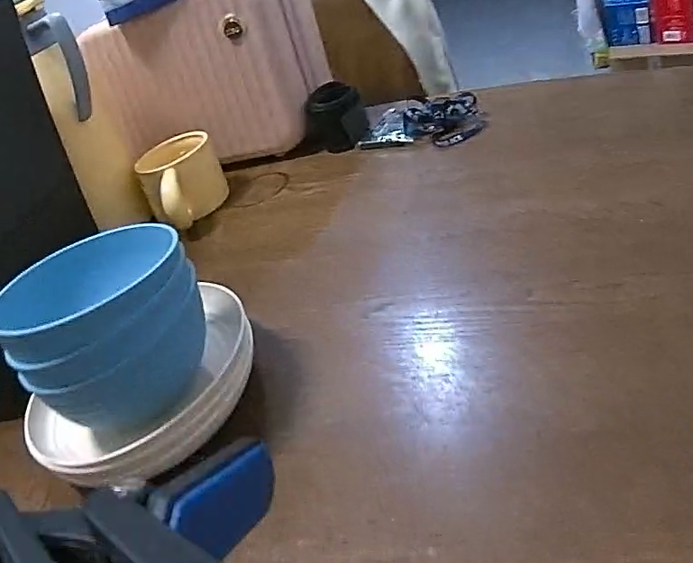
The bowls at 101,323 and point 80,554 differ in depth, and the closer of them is point 80,554.
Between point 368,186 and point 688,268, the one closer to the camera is point 688,268.
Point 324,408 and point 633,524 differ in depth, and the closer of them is point 633,524.
